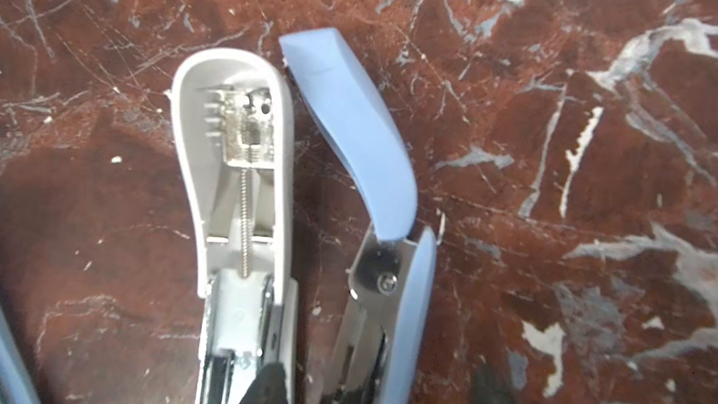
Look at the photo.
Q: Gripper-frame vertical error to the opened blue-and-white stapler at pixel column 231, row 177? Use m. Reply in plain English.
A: It's 0.029 metres up.
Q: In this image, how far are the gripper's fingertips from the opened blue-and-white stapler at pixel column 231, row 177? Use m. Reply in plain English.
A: approx 0.056 metres
